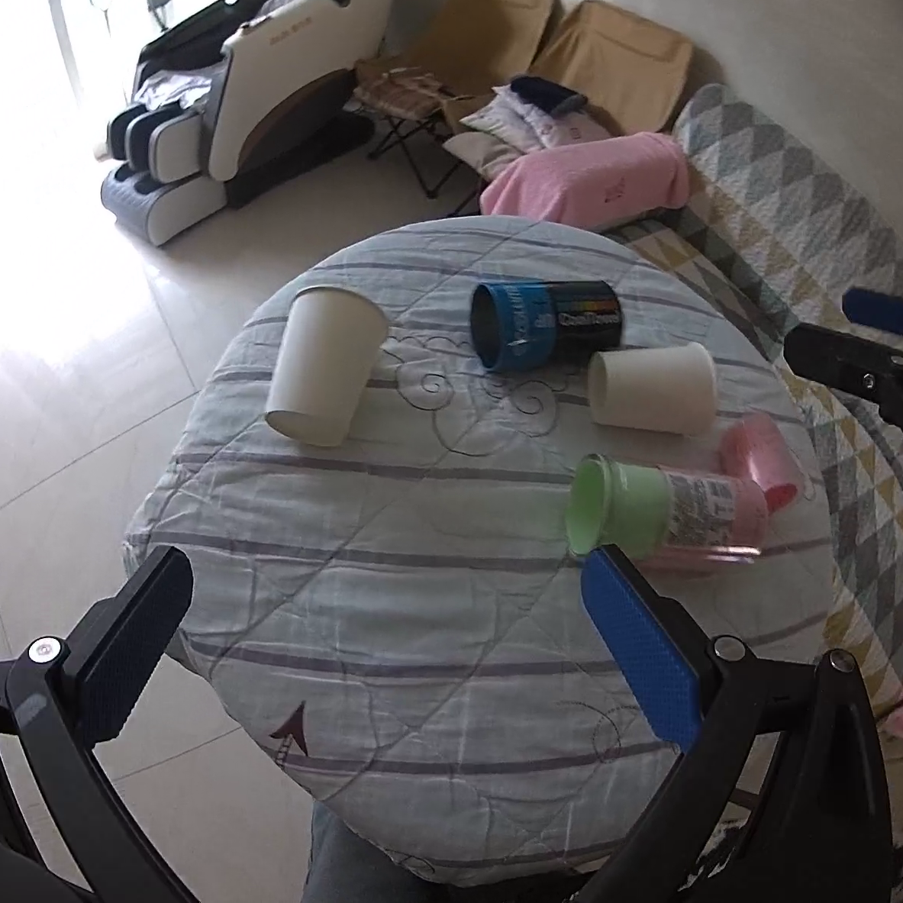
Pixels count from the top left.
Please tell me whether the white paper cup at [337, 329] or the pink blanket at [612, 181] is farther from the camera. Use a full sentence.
In this photo, of the white paper cup at [337, 329] and the pink blanket at [612, 181], the more distant one is the pink blanket.

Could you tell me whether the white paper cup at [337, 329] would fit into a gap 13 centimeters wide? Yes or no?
Yes.

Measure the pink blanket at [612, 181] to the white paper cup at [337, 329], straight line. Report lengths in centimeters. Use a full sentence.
The 3D distance between the pink blanket at [612, 181] and the white paper cup at [337, 329] comes to 90.3 centimeters.

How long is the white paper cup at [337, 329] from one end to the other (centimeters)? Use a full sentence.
The longest measurement of the white paper cup at [337, 329] is around 10.0 centimeters.

